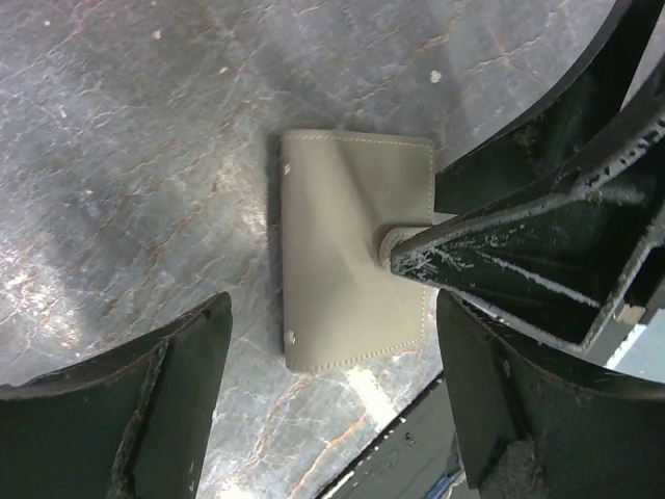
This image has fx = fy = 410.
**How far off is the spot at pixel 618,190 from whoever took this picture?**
11.3cm

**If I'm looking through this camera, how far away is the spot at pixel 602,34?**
15.2cm

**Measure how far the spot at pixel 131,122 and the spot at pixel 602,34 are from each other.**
18.0cm

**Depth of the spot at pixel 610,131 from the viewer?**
11.5cm

